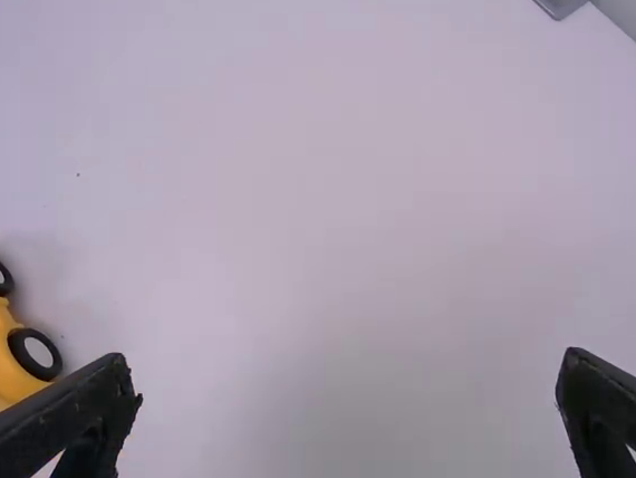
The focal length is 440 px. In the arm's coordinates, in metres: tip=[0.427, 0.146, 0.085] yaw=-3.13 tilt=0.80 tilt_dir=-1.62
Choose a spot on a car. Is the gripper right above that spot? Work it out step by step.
Car: at (10, 357)
Spot straight below the gripper: (333, 374)
Gap right in the image ≈ -0.135 m
Gap up in the image ≈ 0.008 m
Image right, in the arm's axes = (cos(yaw), sin(yaw)) = (cos(-3.13), sin(-3.13)) = (-1.000, -0.012)
Image up, in the arm's axes = (-sin(yaw), cos(yaw)) = (0.012, -1.000)
Move = gap right · image right + gap up · image up = -0.135 · (-1.000, -0.012) + 0.008 · (0.012, -1.000) = (0.135, -0.006) m
Goal = tip + move = (0.427, 0.146) + (0.135, -0.006) = (0.562, 0.140) m
Length of the move = √(0.135² + (-0.006)²) = 0.135 m
Lined up (within 0.02 m)? 0.135 ≥ 0.02, so no
